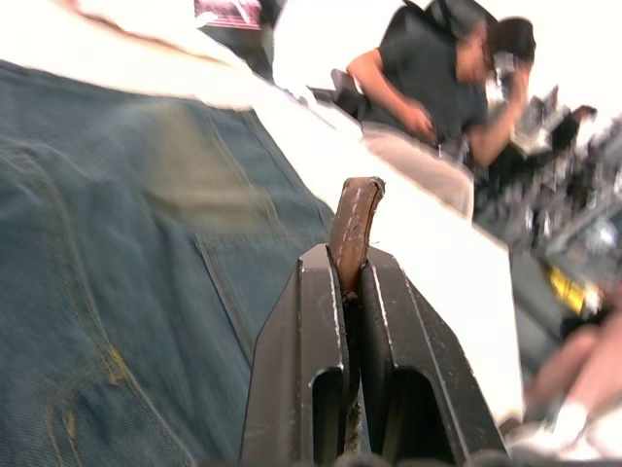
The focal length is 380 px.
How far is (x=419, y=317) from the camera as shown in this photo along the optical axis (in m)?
0.07

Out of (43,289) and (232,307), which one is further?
(232,307)

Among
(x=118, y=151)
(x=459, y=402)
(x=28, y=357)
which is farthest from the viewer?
(x=118, y=151)

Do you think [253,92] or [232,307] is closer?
[232,307]

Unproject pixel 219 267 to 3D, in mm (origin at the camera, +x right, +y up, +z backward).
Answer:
(-66, -25, -277)

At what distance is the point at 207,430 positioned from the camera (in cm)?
19.0

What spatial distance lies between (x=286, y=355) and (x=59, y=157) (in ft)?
0.90

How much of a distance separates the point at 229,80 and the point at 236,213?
395mm

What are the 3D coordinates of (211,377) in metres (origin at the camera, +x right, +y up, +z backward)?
(-0.055, -0.081, -0.214)

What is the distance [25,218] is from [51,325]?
0.06 m

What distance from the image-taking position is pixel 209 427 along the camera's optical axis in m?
0.19

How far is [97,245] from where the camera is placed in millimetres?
223

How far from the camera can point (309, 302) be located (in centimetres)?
7.0

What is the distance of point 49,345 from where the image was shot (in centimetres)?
17.8

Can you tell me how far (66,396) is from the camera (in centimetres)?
16.7

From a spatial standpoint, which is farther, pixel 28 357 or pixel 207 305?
pixel 207 305

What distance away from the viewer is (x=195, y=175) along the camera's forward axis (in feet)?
1.13

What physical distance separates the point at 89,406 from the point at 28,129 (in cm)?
22.0

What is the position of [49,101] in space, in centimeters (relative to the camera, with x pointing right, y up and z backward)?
(-21.9, 11.0, -31.8)

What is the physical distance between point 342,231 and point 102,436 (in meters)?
0.15

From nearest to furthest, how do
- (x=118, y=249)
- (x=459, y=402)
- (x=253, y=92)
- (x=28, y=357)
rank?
(x=459, y=402) < (x=28, y=357) < (x=118, y=249) < (x=253, y=92)

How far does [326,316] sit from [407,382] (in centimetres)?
1.7

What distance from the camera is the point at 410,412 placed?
6.1 cm
